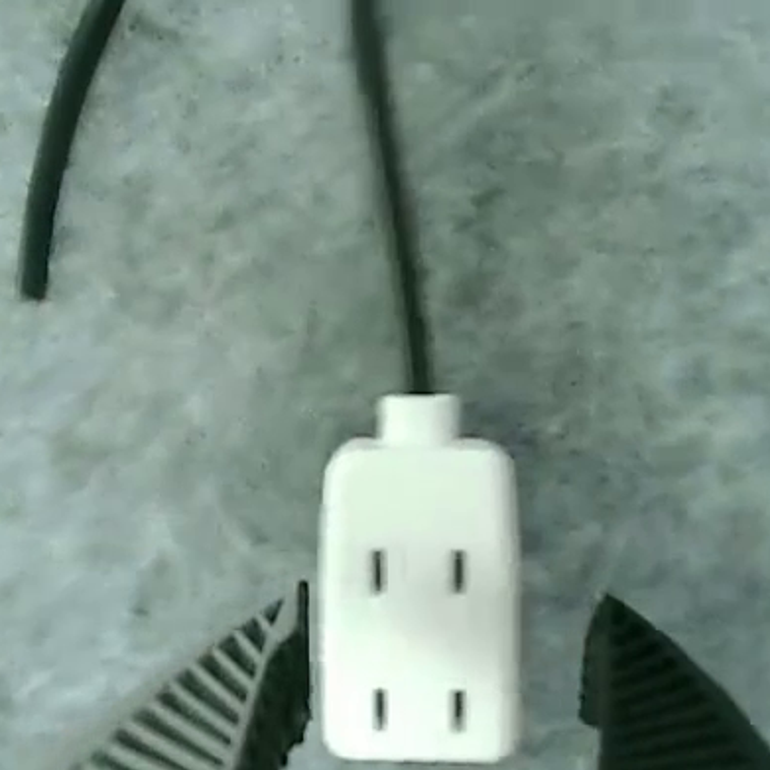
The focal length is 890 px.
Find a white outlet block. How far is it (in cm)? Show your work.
Pixel: (420, 601)
Edges: (416, 760), (421, 394)
Size in pixels = √((421 − 416)² + (760 − 394)²) = 366 px
Physical size ≈ 5.1 cm
Distance from the camera = focal length × physical size ÷ size in pixels = 890 × 5.1 ÷ 366 = 12.4 cm
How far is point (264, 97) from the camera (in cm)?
13.6
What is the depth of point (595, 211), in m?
0.133
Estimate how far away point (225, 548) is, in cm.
14.3
